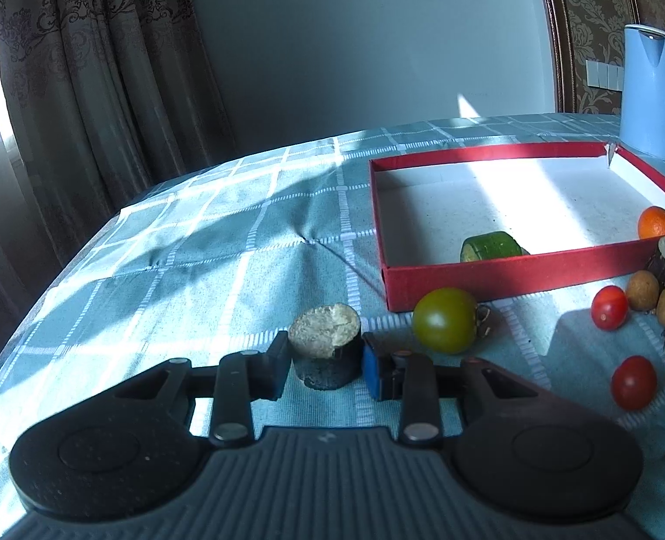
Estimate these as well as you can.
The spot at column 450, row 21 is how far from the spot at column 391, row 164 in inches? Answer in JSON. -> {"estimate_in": 34.7}
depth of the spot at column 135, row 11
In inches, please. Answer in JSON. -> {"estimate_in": 23.3}
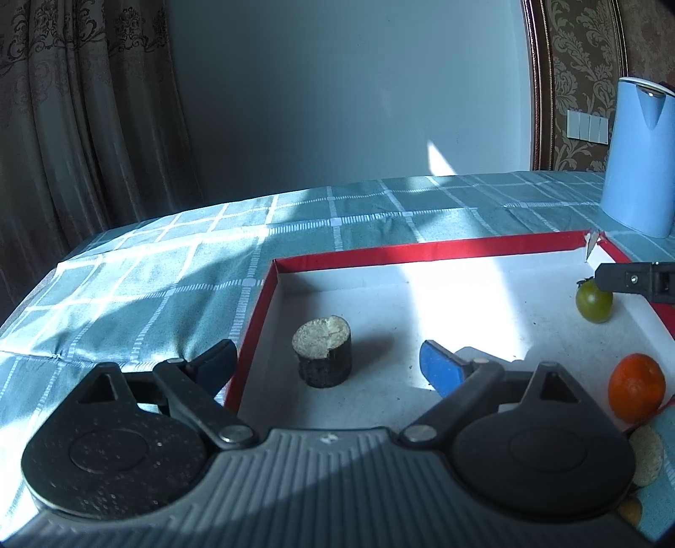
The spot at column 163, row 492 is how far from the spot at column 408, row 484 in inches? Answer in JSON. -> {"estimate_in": 1.7}
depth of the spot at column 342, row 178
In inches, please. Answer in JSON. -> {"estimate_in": 41.4}
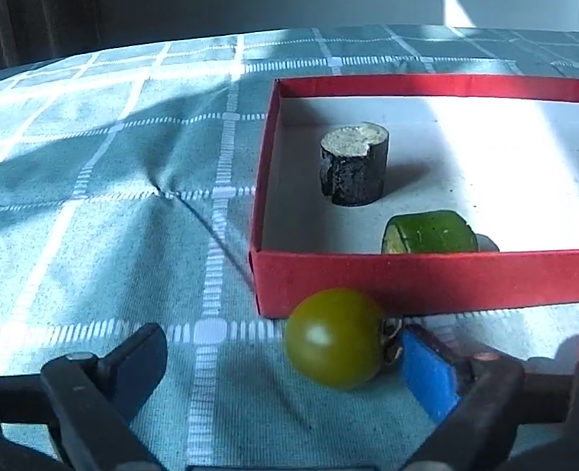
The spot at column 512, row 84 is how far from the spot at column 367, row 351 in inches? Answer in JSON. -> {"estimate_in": 10.1}
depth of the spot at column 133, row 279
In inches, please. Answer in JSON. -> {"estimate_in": 8.4}
